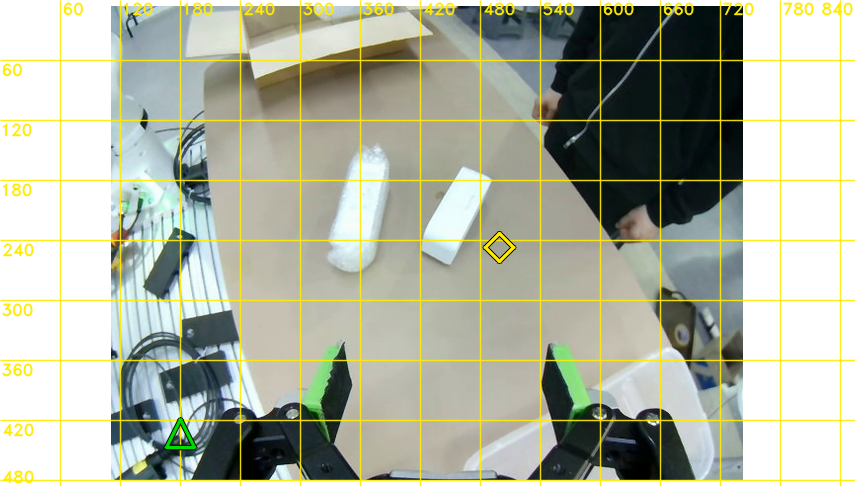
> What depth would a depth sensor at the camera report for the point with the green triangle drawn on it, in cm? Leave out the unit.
48
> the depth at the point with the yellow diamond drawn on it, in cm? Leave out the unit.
54
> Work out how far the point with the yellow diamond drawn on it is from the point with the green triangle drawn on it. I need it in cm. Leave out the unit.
64
